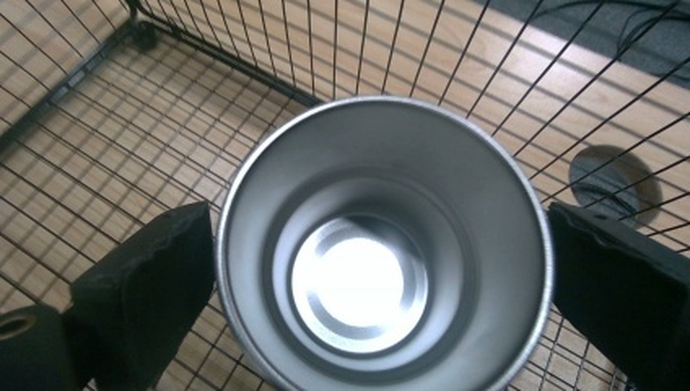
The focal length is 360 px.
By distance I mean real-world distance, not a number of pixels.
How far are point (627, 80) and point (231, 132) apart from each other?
236 millimetres

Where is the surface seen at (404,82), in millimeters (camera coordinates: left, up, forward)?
(-35, 65, 204)

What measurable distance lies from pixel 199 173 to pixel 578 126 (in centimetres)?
21.1

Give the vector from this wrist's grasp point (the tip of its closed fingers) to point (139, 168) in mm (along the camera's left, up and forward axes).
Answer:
(115, 20, 69)

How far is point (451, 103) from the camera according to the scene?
20.1cm

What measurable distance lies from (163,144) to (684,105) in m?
0.297

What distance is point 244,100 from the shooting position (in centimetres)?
19.7

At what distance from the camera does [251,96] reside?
19.8 cm

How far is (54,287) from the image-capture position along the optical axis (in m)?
0.160

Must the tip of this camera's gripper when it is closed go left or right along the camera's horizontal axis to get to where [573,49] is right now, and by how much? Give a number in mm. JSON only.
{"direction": "right", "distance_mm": 134}

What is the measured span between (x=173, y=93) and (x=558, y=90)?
0.223 m

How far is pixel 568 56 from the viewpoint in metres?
0.217

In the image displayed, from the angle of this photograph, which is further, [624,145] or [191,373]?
[624,145]

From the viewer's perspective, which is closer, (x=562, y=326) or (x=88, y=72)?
(x=562, y=326)

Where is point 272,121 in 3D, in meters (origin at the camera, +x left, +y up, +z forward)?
(0.039, 0.040, 0.194)

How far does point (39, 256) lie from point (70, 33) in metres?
0.136

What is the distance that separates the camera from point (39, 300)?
6.20 inches

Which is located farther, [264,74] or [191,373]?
[264,74]

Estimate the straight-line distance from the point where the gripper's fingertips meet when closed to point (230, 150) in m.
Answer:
0.106

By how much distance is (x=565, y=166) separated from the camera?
19.0cm

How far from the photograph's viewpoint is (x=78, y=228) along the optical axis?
0.557 ft

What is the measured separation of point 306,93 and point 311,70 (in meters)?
0.015

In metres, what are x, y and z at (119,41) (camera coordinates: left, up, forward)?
(0.132, 0.090, 0.207)

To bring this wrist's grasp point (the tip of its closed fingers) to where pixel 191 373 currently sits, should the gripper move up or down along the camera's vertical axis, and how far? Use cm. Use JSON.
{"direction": "down", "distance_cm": 6.9}

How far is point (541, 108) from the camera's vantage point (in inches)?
7.99
